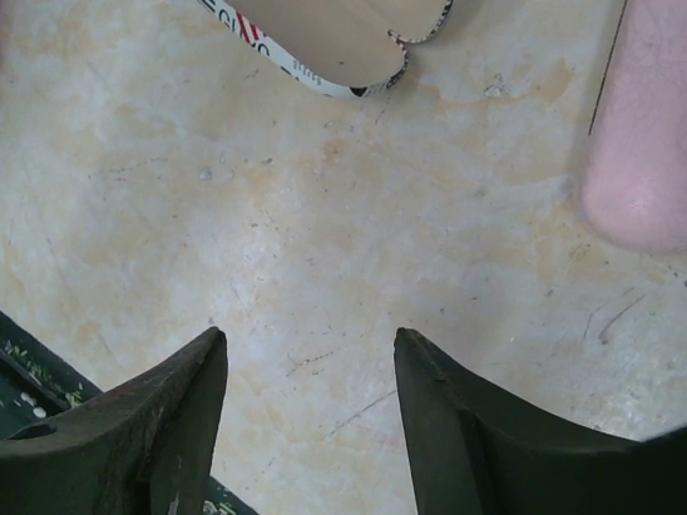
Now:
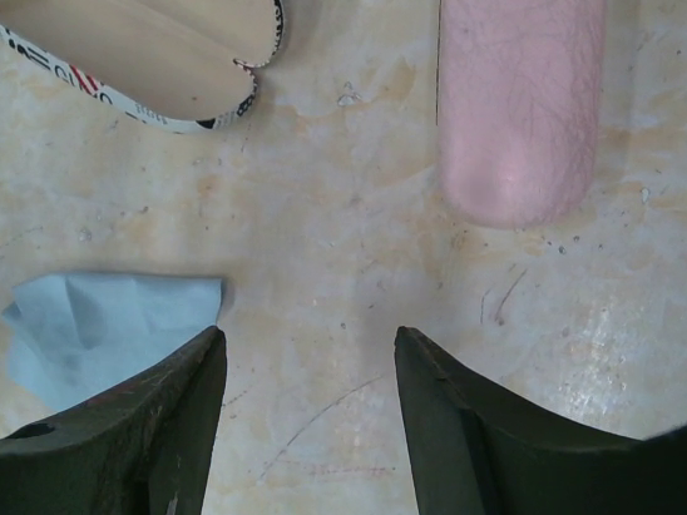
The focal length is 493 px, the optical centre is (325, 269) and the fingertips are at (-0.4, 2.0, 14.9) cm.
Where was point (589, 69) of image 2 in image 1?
out of view
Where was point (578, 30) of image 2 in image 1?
out of view
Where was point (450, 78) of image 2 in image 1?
[620, 91]
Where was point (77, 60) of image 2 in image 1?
[241, 7]
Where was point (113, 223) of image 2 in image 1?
[235, 168]
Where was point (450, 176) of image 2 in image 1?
[594, 188]
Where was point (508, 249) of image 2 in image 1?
[629, 272]
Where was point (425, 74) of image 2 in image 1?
[584, 80]
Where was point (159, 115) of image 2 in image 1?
[315, 75]
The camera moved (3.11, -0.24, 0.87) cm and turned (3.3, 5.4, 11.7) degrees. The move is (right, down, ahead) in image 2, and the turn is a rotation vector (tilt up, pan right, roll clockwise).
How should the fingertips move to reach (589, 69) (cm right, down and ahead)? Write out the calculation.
In image 1: out of view, so can't triangulate
Depth ≈ 18.1 cm
Right of the camera ≈ 9.8 cm
Down from the camera ≈ -7.5 cm
Offset = (right, down, depth) - fingertips = (9.8, -7.5, 18.1) - (-0.4, 2.0, 14.9) = (10.2, -9.5, 3.2) cm
Would the fingertips close on that exact spot? no
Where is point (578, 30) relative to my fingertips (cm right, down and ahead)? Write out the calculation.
In image 1: out of view, so can't triangulate
Depth ≈ 18.0 cm
Right of the camera ≈ 9.4 cm
Down from the camera ≈ -8.9 cm
Offset = (right, down, depth) - fingertips = (9.4, -8.9, 18.0) - (-0.4, 2.0, 14.9) = (9.8, -10.9, 3.1) cm
Would the fingertips close on that exact spot? no
